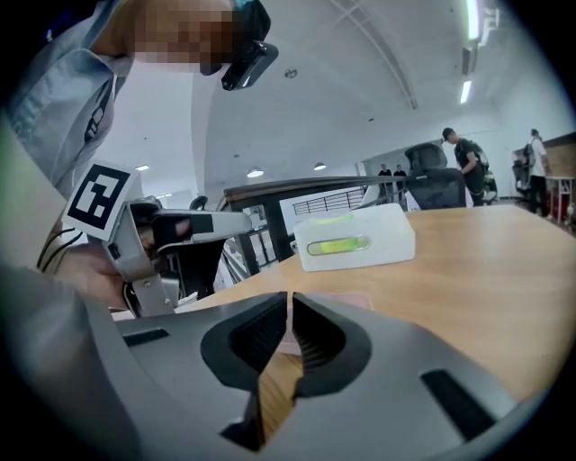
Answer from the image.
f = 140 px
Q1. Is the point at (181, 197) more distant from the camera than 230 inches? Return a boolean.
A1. False

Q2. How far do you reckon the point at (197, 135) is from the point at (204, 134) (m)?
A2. 0.099 metres.

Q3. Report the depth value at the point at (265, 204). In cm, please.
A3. 50.7 centimetres.

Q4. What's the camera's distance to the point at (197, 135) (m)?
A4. 1.392 metres.

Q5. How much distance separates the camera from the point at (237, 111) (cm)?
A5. 262.9 centimetres.

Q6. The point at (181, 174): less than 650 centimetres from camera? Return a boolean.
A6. True

